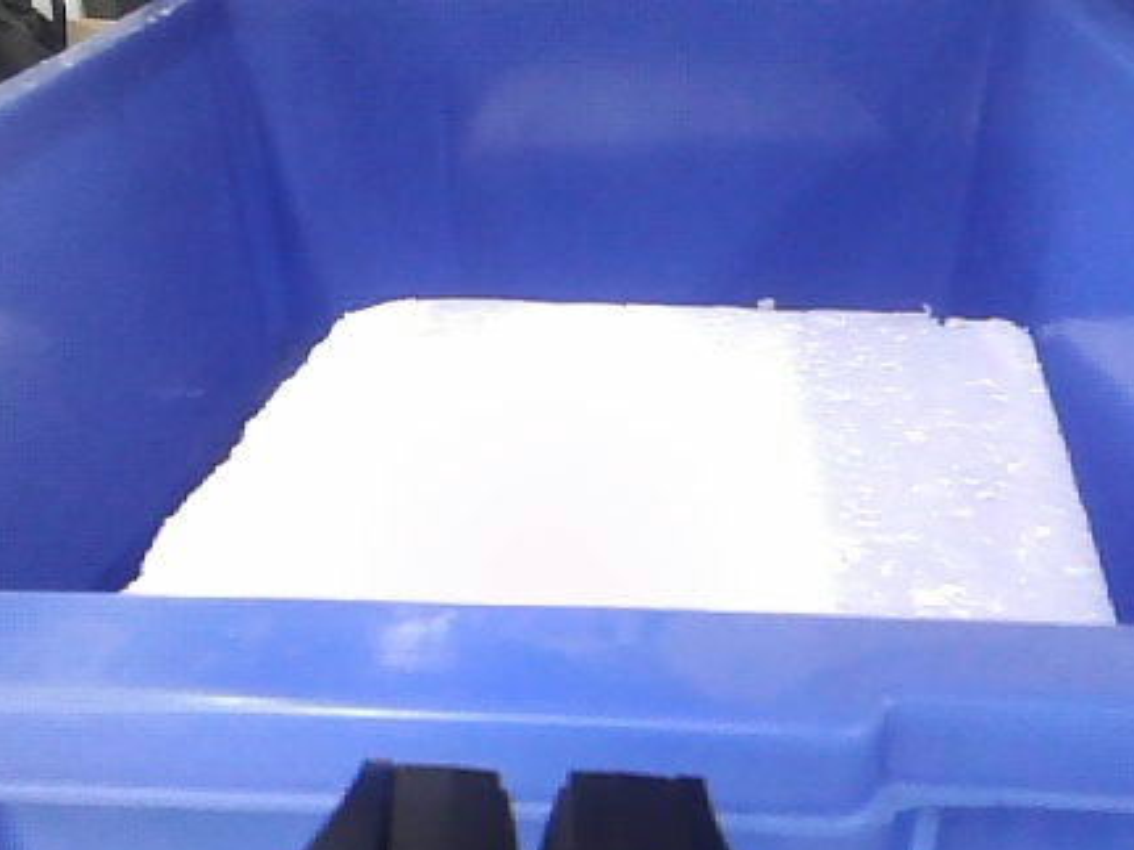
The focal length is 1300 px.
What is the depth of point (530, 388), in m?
0.435
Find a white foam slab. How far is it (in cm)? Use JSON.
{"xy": [801, 448], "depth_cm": 37.4}
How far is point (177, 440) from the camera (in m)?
0.472
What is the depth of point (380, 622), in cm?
14.0
